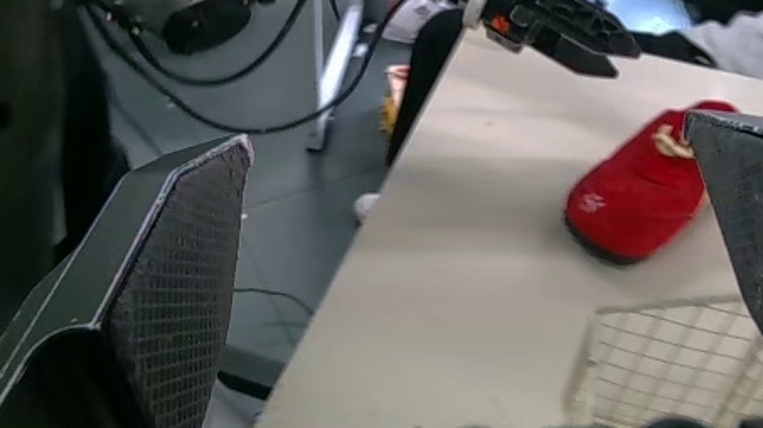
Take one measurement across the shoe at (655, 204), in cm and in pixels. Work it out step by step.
Actual size: about 6.6 cm
Opposite edges: (614, 153), (678, 232)
Apparent size = sqrt((678 - 614)^2 + (232 - 153)^2) = 102 px
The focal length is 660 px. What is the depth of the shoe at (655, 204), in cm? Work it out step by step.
Depth = focal length * actual size / apparent size = 660 * 6.6 / 102 = 42.7 cm
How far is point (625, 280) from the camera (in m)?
0.420
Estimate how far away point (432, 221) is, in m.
0.449
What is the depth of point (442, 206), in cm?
45.9
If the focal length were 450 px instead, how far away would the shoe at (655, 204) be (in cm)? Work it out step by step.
Depth = focal length * actual size / apparent size = 450 * 6.6 / 102 = 29.1 cm
